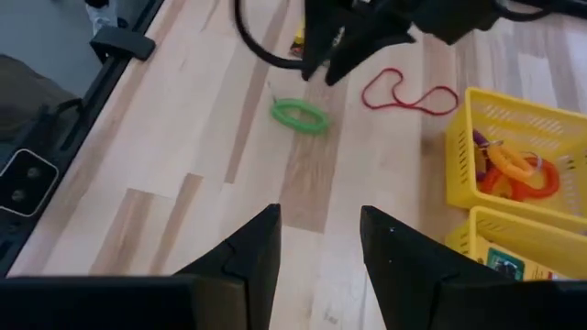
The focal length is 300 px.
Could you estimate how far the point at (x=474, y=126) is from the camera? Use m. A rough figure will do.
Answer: The depth is 0.31 m.
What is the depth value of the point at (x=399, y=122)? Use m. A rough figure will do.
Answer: It's 0.32 m away.
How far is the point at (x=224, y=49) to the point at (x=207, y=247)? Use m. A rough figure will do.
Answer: The distance is about 0.22 m.
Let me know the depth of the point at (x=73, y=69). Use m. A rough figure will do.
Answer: Roughly 1.24 m from the viewpoint.
